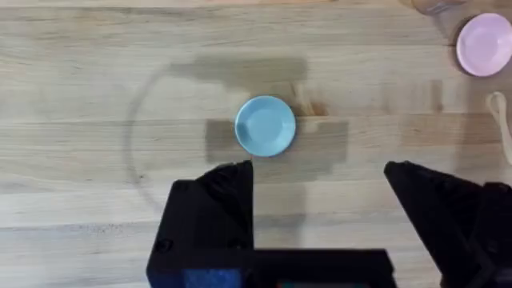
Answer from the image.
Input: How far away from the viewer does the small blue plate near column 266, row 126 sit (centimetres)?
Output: 38.7 centimetres
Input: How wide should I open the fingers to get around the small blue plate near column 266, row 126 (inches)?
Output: 3.2 inches
